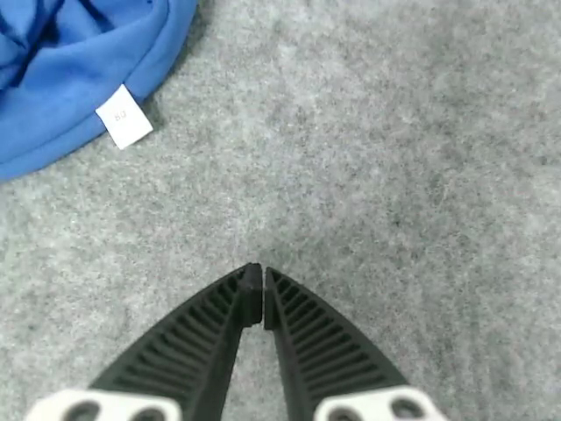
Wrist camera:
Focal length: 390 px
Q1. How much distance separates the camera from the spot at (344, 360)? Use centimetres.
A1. Looks like 8.8 centimetres.

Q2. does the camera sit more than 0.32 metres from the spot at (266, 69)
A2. No.

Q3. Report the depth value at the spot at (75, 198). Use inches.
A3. Maybe 5.6 inches.

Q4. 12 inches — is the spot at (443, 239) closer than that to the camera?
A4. Yes.

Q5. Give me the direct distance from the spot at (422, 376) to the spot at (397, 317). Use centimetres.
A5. Somewhere around 2.1 centimetres.

